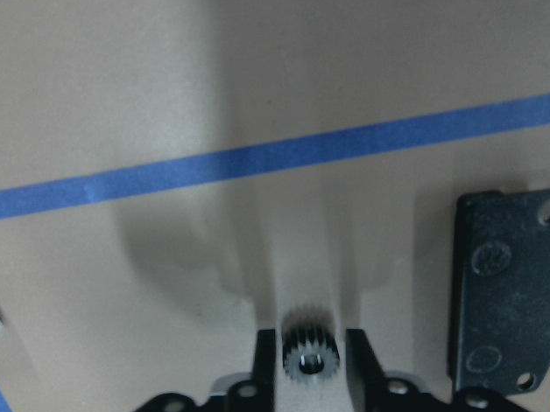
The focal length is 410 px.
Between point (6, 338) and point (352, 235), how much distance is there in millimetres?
138

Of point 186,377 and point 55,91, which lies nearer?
point 55,91

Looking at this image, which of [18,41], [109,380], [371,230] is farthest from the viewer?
[109,380]

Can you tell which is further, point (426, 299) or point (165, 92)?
point (426, 299)

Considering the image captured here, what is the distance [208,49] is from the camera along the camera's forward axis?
0.12 metres

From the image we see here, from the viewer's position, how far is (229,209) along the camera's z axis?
0.14 m

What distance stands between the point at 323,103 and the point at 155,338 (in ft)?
0.36

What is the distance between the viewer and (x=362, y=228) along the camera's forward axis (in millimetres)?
143

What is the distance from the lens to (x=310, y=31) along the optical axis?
118mm

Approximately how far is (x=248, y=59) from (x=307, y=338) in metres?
0.10

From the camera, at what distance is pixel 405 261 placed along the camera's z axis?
0.15 meters

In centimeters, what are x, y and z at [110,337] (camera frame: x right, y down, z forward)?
(-6.4, 5.1, 15.8)

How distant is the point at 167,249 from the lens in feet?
0.47

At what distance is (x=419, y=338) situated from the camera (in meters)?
0.16

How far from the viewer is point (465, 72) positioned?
124 mm

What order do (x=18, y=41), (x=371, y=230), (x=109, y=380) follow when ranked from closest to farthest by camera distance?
(x=18, y=41) < (x=371, y=230) < (x=109, y=380)

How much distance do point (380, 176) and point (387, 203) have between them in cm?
1.0

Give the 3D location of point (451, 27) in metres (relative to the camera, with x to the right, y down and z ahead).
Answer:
(0.052, -0.052, 0.119)

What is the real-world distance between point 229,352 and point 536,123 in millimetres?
137

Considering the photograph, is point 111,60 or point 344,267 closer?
point 111,60

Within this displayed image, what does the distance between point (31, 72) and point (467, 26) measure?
129mm

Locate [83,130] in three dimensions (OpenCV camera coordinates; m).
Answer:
(-0.060, -0.023, 0.127)

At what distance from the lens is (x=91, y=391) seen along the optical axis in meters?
0.17
